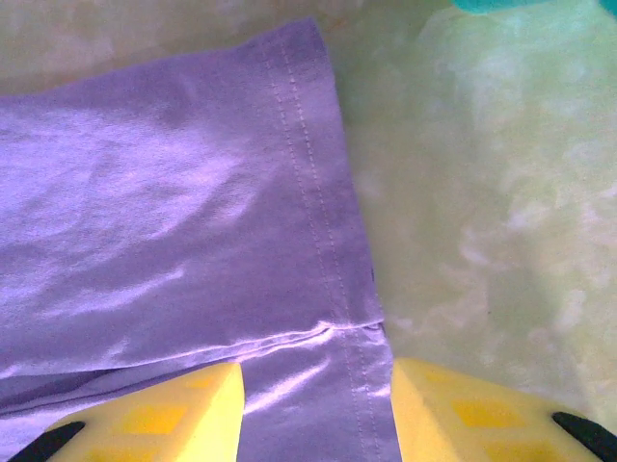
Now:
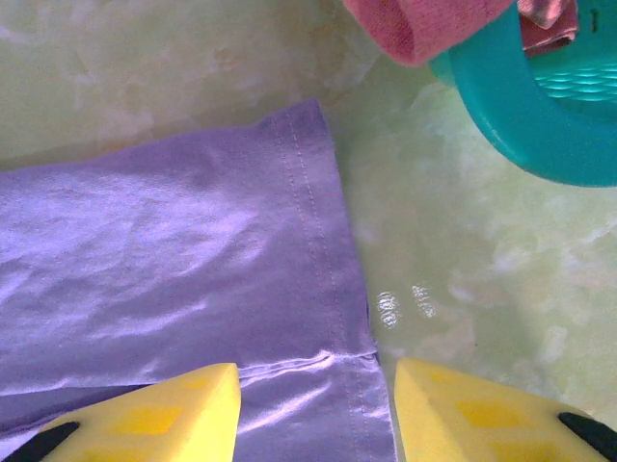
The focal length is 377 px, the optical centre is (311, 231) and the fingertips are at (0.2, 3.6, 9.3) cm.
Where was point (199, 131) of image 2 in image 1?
[168, 58]
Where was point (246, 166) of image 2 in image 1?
[228, 98]
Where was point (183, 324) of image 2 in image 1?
[156, 297]
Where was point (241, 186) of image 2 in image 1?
[222, 123]
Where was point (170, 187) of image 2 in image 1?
[134, 124]
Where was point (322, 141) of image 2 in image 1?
[320, 64]
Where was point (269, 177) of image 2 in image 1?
[256, 112]
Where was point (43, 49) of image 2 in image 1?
out of view
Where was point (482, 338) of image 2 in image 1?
[496, 304]
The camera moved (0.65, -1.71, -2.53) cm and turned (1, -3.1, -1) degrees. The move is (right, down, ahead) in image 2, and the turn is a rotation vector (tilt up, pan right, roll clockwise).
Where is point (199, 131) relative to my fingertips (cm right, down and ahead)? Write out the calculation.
In image 1: (168, 58)
Lens distortion: small
Corrected for the turn = (168, 58) rotated by (-1, 3.1, 1) degrees = (195, 67)
Disparity in y = 67 − 131 = -64 px
Pixels from centre = 67 − 231 = -164 px
Depth = (focal length × move down − pixels from centre × move ahead) ÷ disparity = (377 × (-1.71) − (-164) × (-2.53)) ÷ (-64) = (-644.67 − 414.92) ÷ (-64) = -1059.59 ÷ (-64) = 16.6 cm
Right of the camera = (x − centre x) × depth ÷ focal length = (199 − 311) × 16.6 ÷ 377 = -4.9 cm
Down from the camera = (y − centre y) × depth ÷ focal length = (131 − 231) × 16.6 ÷ 377 = -4.4 cm
Offset = (right, down, depth) − fingertips = (-4.9, -4.4, 16.6) − (0.2, 3.6, 9.3) = (-5.1, -8.0, 7.3) cm
Would the fingertips close on that exact spot? no
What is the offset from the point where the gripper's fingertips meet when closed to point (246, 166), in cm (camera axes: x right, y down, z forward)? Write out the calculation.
In image 1: (228, 98)
Lens distortion: small
Corrected for the turn = (228, 98) rotated by (-1, 3.1, 1) degrees = (252, 105)
Disparity in y = 105 − 166 = -61 px
Pixels from centre = 105 − 231 = -126 px
Depth = (focal length × move down − pixels from centre × move ahead) ÷ disparity = (377 × (-1.71) − (-126) × (-2.53)) ÷ (-61) = (-644.67 − 318.78) ÷ (-61) = -963.45 ÷ (-61) = 15.8 cm
Right of the camera = (x − centre x) × depth ÷ focal length = (246 − 311) × 15.8 ÷ 377 = -2.7 cm
Down from the camera = (y − centre y) × depth ÷ focal length = (166 − 231) × 15.8 ÷ 377 = -2.7 cm
Offset = (right, down, depth) − fingertips = (-2.7, -2.7, 15.8) − (0.2, 3.6, 9.3) = (-2.9, -6.3, 6.5) cm
Would the fingertips close on that exact spot? no
